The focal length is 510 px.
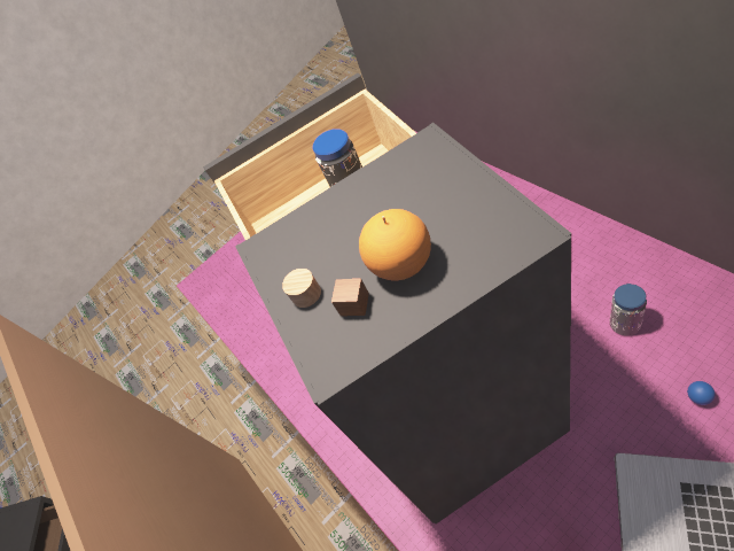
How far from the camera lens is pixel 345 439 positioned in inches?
43.72

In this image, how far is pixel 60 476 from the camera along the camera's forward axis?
0.926 m

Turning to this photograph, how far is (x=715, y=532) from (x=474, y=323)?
0.627m

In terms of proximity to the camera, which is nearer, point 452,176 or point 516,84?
point 452,176

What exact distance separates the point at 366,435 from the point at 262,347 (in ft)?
2.537

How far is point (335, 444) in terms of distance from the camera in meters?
1.110

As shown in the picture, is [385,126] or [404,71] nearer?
[385,126]

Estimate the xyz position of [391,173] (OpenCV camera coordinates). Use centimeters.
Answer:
(3.2, -13.2, 66.9)

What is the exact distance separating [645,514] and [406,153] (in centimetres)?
71.9

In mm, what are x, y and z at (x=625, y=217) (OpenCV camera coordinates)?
(596, -134, 1187)

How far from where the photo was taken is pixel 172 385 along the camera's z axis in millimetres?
2550

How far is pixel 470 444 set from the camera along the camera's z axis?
0.779m

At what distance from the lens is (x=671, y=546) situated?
2.710ft

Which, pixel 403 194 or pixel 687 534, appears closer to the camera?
pixel 403 194

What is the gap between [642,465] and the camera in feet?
2.964

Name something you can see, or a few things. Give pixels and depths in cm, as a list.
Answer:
- block [350,296]: 53.6 cm
- jar [627,309]: 97.7 cm
- cylinder [302,287]: 56.7 cm
- ball [701,393]: 91.5 cm

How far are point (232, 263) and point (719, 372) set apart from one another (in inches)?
48.31

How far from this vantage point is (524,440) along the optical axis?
2.913ft
